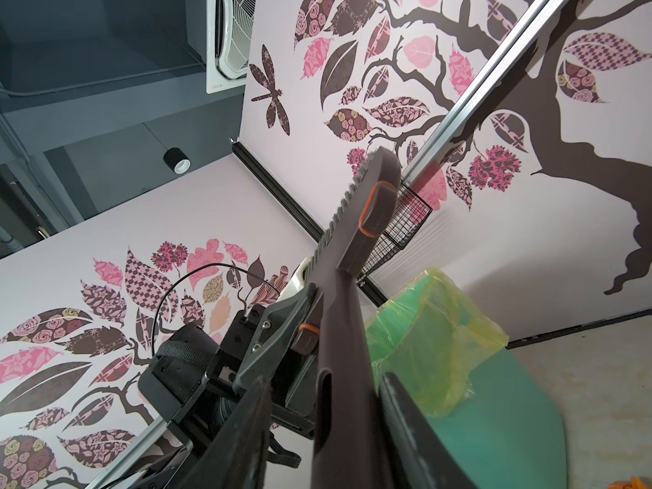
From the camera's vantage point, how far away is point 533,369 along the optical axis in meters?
0.53

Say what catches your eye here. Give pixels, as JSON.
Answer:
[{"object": "brush", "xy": [344, 321]}]

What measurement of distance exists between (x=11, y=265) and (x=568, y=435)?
107.7 cm

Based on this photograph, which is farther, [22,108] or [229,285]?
[22,108]

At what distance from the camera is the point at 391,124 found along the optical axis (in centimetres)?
58.4

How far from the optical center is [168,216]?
77.4 cm

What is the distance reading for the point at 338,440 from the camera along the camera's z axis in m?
0.08

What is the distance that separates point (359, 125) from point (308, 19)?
9.30 inches

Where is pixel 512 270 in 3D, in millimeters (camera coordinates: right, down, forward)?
(394, 50, 586)

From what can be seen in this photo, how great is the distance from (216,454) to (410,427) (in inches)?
1.84

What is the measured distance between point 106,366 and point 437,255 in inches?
30.80

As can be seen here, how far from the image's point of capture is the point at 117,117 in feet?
6.52

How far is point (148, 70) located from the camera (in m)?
2.02

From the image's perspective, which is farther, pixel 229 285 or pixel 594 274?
pixel 229 285

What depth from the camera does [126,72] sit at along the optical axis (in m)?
1.94

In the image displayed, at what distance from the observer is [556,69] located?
1.304 ft

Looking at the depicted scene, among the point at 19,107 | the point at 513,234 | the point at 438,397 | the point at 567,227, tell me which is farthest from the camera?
the point at 19,107

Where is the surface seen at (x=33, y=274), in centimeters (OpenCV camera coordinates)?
(-65.5, 6.2, 60.8)
